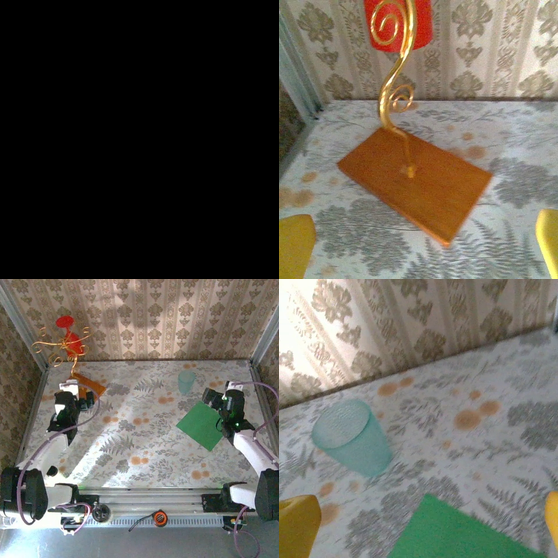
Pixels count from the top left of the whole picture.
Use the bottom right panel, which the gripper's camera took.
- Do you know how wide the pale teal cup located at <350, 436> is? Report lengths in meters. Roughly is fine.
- ~0.07 m
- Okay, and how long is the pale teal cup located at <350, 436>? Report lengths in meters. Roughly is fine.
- ~0.11 m
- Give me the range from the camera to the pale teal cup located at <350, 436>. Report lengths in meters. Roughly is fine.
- ~0.28 m
